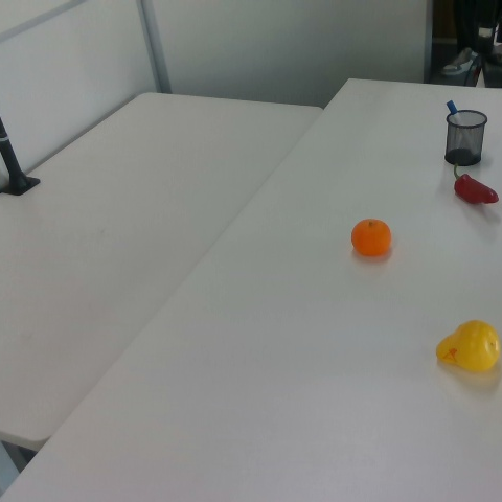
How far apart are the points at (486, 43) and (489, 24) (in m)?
0.028
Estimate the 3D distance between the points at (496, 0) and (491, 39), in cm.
5.9
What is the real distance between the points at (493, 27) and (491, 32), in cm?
0.8
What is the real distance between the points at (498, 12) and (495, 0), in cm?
3.1
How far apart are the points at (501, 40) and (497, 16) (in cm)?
10.7
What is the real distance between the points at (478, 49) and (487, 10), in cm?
5.4
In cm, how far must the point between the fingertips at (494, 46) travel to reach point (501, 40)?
4.3
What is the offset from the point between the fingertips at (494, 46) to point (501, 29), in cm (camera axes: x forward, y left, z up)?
2.5, -1.9, 3.5
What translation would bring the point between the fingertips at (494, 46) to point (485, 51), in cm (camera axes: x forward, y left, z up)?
-3.8, 2.3, -2.0
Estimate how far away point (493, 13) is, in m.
0.891
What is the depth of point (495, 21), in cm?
91.1
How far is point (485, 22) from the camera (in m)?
0.903
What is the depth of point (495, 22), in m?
0.911
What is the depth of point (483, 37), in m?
0.928
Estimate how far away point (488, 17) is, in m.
0.895
